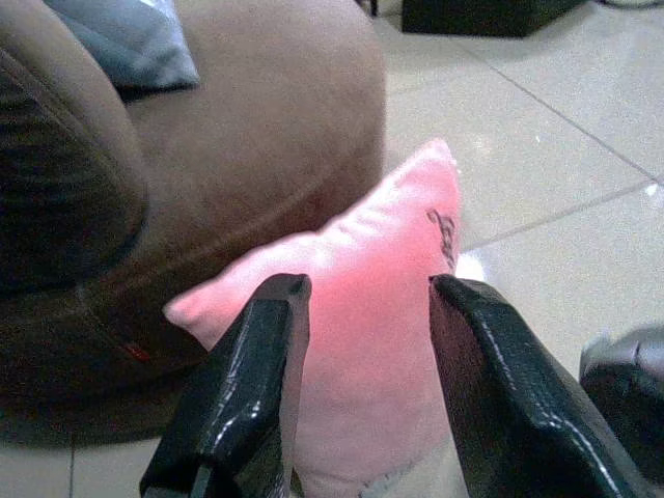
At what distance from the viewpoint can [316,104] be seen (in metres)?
0.446

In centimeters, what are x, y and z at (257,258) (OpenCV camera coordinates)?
(-6.0, 0.8, 33.3)

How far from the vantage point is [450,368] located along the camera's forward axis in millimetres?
86

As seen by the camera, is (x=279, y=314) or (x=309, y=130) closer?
(x=279, y=314)

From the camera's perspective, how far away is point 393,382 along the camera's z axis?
39.5 cm

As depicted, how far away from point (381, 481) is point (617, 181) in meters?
0.769

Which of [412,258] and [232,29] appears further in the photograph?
[232,29]

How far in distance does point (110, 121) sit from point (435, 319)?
11.50 inches

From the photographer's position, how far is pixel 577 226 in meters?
0.795

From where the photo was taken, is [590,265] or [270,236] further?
[590,265]

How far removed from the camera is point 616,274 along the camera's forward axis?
71.6 centimetres

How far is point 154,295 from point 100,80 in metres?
0.181

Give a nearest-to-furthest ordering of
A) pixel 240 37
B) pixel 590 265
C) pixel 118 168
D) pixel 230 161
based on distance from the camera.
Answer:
pixel 118 168, pixel 230 161, pixel 240 37, pixel 590 265

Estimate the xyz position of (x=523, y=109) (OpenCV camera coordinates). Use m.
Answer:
(0.474, -0.351, 1.057)

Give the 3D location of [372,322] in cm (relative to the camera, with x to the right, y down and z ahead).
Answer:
(3.2, 6.1, 35.4)

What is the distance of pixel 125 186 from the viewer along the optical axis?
12.78 inches

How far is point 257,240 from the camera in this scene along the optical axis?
39.4cm

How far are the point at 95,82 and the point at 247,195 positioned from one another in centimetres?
14.5

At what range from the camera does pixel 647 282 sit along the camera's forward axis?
70.1 centimetres

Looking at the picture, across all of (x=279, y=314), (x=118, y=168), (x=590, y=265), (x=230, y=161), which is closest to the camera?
(x=279, y=314)

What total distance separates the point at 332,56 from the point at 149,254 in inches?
12.04

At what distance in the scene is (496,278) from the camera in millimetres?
732

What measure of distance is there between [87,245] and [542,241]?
72.9 centimetres
